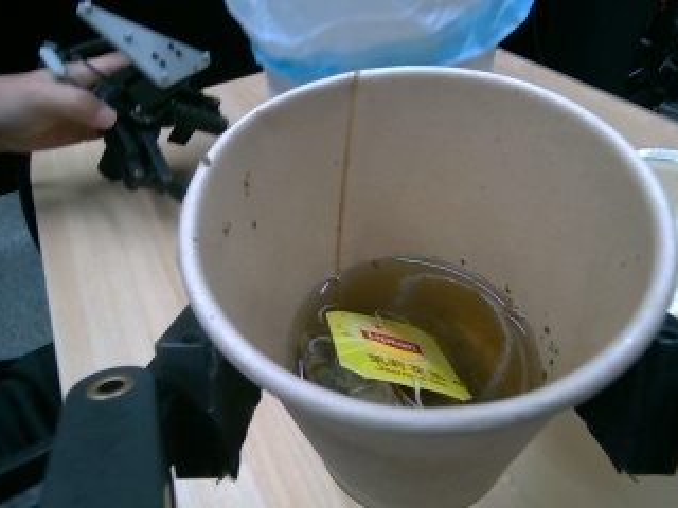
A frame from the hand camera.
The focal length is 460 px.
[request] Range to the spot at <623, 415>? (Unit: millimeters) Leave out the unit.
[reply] 71
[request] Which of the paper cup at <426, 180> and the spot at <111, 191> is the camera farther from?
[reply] spot at <111, 191>
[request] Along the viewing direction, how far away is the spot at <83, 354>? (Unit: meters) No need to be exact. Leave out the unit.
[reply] 0.31
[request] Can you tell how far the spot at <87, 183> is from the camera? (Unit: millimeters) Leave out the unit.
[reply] 464
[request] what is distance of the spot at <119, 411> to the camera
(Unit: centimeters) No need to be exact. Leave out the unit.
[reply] 6
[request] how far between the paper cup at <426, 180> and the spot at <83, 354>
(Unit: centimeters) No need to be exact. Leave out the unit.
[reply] 29
